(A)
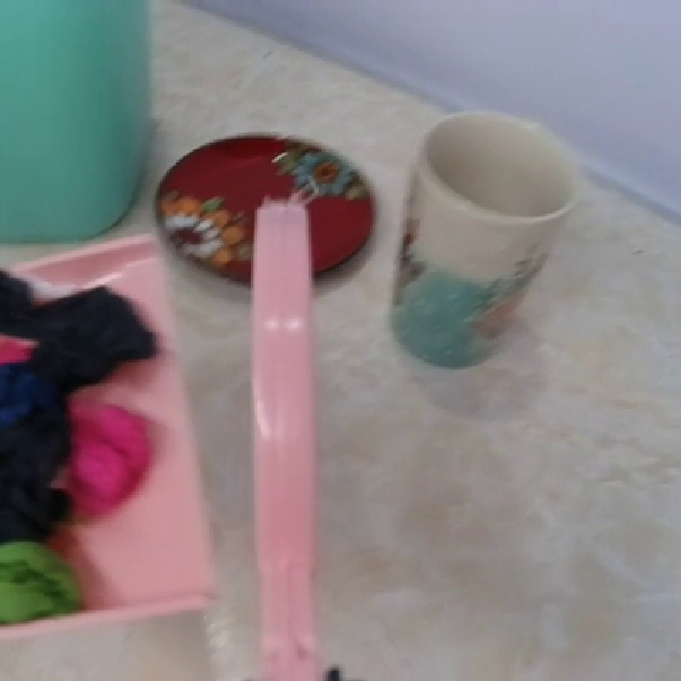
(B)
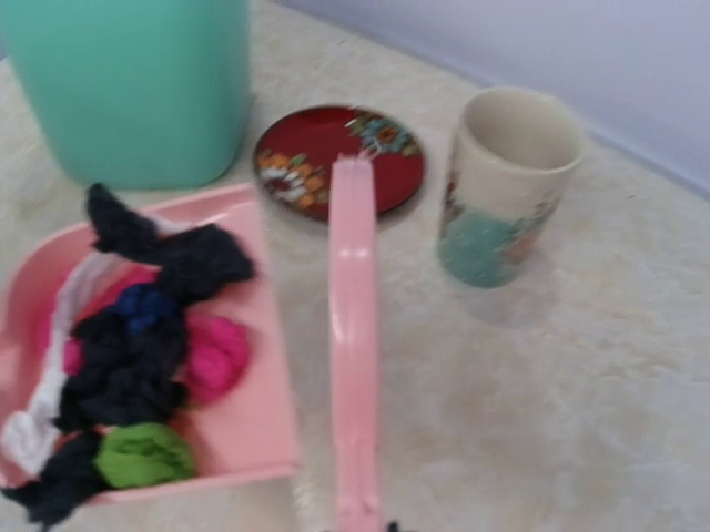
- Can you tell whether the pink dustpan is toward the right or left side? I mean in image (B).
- Left
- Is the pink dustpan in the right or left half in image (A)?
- Left
